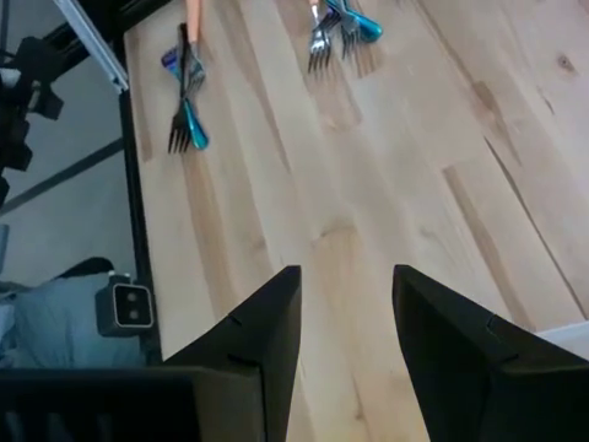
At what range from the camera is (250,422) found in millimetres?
52

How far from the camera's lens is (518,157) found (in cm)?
31.3

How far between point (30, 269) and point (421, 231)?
6.093ft

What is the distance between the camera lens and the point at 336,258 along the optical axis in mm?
358

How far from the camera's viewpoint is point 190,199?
453 millimetres

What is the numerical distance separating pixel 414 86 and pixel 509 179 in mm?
127

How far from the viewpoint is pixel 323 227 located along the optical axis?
372 millimetres

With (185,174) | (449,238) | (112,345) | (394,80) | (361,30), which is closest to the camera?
(449,238)

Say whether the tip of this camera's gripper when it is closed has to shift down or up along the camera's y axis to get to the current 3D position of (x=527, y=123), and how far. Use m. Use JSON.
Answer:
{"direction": "up", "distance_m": 0.098}

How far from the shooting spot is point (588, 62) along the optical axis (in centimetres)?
30.9

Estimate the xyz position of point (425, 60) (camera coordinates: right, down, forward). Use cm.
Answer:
(12.5, -15.3, 37.4)

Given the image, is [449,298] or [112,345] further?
[112,345]

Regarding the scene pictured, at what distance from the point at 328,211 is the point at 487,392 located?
31.6 cm

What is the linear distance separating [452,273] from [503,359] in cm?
27.0

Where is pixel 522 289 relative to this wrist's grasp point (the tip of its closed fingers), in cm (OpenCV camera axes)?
(15.2, 3.3, 17.9)

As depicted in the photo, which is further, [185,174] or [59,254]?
[59,254]

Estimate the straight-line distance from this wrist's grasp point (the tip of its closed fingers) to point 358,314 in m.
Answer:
0.238

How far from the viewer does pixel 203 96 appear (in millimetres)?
492

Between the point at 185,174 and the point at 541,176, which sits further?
the point at 185,174

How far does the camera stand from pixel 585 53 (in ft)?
1.023

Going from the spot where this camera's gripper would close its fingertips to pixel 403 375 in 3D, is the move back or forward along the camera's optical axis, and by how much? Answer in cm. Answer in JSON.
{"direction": "forward", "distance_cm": 19.9}

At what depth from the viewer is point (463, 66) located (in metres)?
0.355

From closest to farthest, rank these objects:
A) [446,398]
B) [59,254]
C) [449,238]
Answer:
[446,398], [449,238], [59,254]

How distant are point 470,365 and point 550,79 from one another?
344 millimetres

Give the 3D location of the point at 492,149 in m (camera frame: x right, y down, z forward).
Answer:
(0.166, -0.060, 0.324)

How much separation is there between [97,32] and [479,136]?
522mm

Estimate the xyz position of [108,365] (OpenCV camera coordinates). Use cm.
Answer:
(-29.6, 23.0, 65.7)
